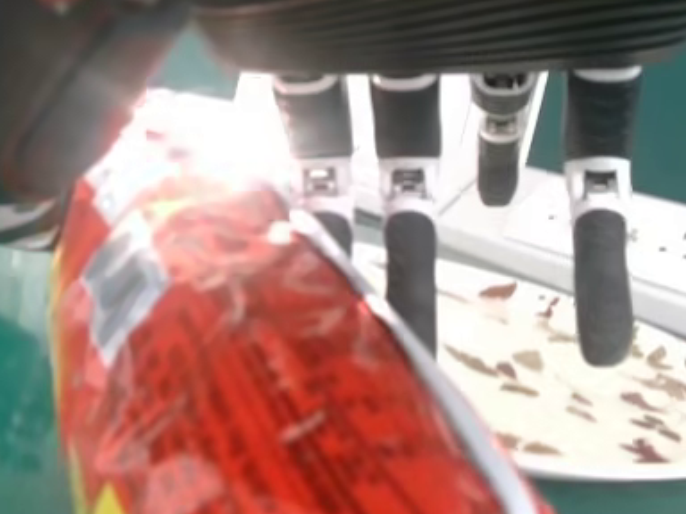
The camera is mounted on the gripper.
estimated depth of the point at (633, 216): 53.0cm
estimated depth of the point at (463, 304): 38.7cm
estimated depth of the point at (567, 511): 17.2cm
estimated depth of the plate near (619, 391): 27.6cm
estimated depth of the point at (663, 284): 46.2cm
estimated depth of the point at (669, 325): 45.4cm
